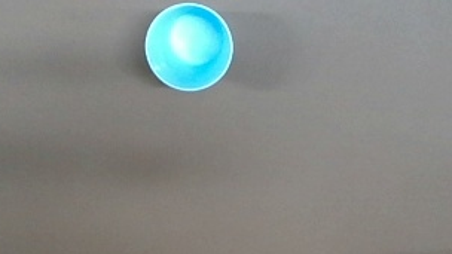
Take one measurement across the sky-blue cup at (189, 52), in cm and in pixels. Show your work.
Real size ≈ 8.4 cm
Opposite edges: (189, 3), (189, 91)
Apparent size = 91 − 3 = 88 px
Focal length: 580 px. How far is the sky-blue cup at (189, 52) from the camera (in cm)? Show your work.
Depth = focal length × real size / apparent size = 580 × 8.4 / 88 = 55.4 cm
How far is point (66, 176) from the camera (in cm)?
62.2
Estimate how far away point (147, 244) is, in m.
0.64
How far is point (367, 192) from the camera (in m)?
0.61
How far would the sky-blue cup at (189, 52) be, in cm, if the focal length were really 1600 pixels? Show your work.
Depth = focal length × real size / apparent size = 1600 × 8.4 / 88 = 152.7 cm
